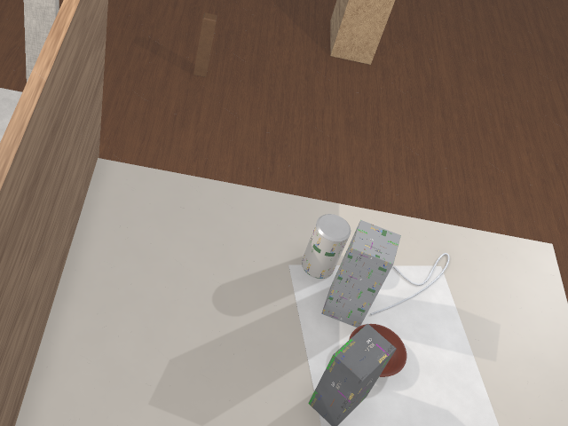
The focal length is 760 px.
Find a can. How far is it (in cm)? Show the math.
Position in the image: (326, 246)
Edge pixels: (313, 277), (338, 216)
Size in the image = √((338 − 313)² + (277 − 216)²) = 66 px
Physical size ≈ 13.1 cm
Depth = focal length × physical size ÷ size in the image = 760 × 13.1 ÷ 66 = 150.8 cm
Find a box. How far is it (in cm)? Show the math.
Position in the image: (361, 273)
Edge pixels: (340, 265), (382, 284)
Size in the image = √((382 − 340)² + (284 − 265)²) = 46 px
Physical size ≈ 7.9 cm
Depth = focal length × physical size ÷ size in the image = 760 × 7.9 ÷ 46 = 130.5 cm
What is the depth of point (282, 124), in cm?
293.0
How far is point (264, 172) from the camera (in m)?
2.733
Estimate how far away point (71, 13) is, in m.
1.001
